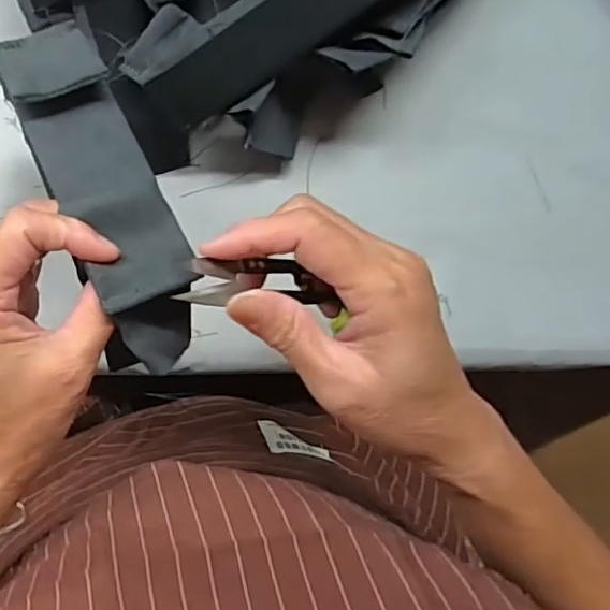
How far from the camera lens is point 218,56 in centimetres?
35.2

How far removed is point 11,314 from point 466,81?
363mm

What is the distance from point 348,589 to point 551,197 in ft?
1.106

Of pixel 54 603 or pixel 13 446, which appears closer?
pixel 54 603

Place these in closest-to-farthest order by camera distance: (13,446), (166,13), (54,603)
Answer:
(54,603)
(13,446)
(166,13)

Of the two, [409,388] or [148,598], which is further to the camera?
[409,388]

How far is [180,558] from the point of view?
0.229m

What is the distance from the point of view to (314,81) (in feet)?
1.348

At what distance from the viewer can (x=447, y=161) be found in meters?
0.463

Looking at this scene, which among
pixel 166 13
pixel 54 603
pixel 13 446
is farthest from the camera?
pixel 166 13

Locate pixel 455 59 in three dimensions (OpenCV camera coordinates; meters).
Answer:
(0.099, -0.174, 0.459)

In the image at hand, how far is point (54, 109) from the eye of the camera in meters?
0.259

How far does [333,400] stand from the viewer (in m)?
0.246

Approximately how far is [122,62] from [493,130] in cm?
26.3

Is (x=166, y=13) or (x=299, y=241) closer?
(x=299, y=241)

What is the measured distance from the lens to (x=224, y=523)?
0.246 m

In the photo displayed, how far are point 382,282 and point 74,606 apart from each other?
16.0 centimetres

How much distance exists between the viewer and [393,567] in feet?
0.809

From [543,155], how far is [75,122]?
337mm

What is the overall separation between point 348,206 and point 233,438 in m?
0.178

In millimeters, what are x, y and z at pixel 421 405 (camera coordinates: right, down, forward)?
(40, 38, 253)

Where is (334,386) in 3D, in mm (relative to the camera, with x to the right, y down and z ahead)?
(8, 30, 244)

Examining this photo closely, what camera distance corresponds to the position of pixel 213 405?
42.7 cm
